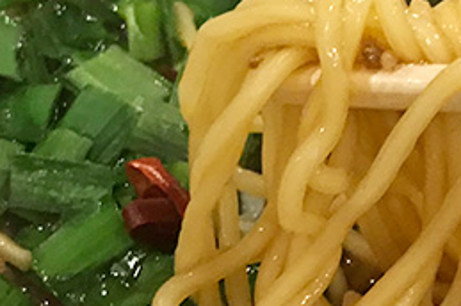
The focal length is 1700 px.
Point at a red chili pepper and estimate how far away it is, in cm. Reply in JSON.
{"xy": [157, 182], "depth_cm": 24.4}
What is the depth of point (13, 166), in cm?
25.3
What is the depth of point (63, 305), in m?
0.24
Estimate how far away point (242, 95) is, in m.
0.21
